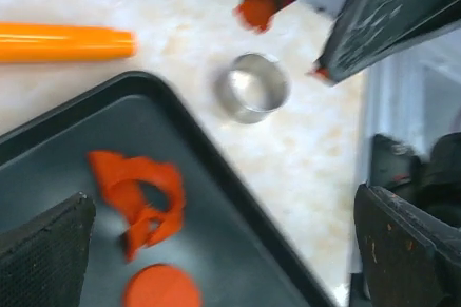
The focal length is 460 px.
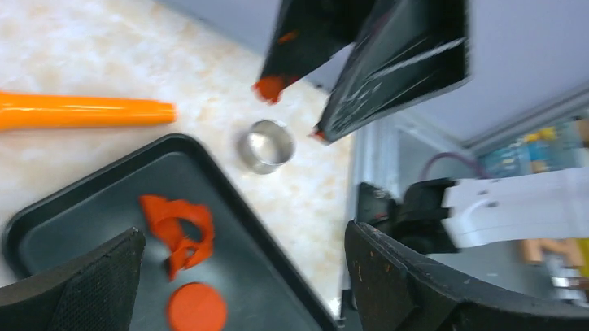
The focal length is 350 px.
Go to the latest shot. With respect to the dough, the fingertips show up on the right side of the frame.
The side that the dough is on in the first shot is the left.
